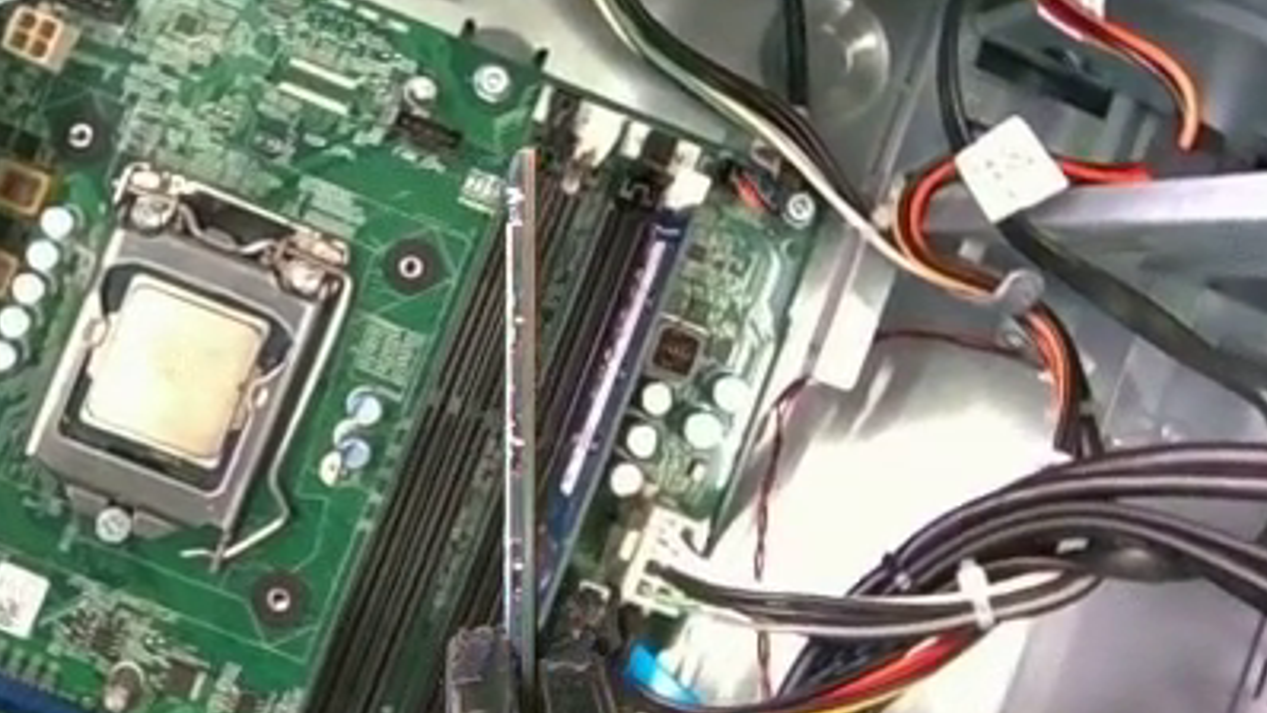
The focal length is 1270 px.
[request] Suppose the processor socket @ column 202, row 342 gets flicked horizontally so it crosses the whole picture before leaving. Does it go right or left?
[reply] right
[request] A vertical line starts at the photo's centre and slides sideways. To reach a side edge without ever crossing the processor socket, which way should it slide, right or left?
[reply] right
